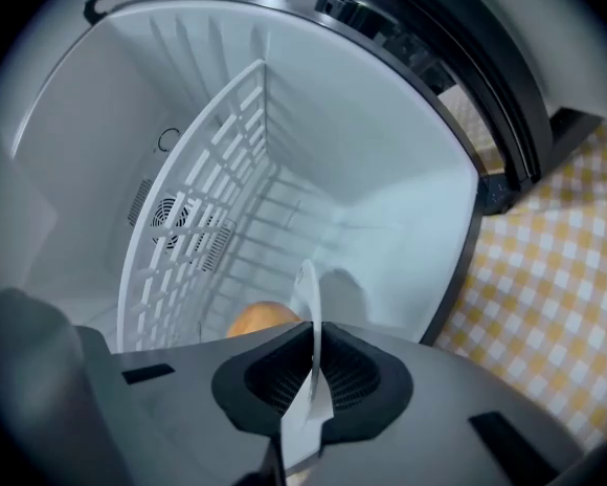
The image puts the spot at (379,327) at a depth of 0.102 m.
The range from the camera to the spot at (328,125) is 0.121 m.
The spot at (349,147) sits 0.134 m from the camera.
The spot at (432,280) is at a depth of 0.081 m.
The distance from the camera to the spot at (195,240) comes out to 0.162 m.
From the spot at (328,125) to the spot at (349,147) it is 0.029 m.
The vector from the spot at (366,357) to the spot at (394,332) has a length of 0.041 m.
